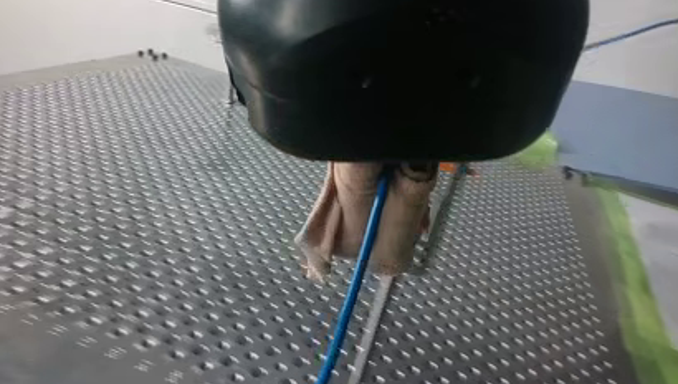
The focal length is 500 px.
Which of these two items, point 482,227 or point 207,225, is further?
point 482,227

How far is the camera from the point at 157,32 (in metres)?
1.425

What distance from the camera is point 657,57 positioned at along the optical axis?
3.878 ft

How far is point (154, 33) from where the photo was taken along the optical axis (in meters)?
1.430

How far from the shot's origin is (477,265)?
0.474 m

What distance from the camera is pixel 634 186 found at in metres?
0.798

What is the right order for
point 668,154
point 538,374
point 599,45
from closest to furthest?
point 538,374 → point 668,154 → point 599,45

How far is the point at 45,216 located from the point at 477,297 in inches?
14.23

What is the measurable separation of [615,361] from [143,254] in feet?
1.229

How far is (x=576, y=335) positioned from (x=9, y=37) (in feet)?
5.894

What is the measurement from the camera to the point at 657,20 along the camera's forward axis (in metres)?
1.182

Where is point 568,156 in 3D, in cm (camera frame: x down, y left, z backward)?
(-6.1, -39.1, -85.8)

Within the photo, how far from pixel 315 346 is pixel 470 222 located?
0.947 feet

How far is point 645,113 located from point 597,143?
0.254 meters

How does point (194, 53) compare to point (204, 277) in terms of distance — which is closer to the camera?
point (204, 277)

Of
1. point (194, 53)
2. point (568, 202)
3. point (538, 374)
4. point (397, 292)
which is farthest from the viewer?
point (194, 53)

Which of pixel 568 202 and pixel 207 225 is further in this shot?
pixel 568 202

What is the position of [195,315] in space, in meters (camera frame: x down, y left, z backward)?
(0.083, 0.096, -0.338)

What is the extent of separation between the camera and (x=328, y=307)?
374mm

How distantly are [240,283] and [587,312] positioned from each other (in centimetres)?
30.2

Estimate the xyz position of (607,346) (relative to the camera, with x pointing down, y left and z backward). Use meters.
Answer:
(0.124, -0.216, -0.398)

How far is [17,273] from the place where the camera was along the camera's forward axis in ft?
1.121

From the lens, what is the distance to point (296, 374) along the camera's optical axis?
12.07 inches
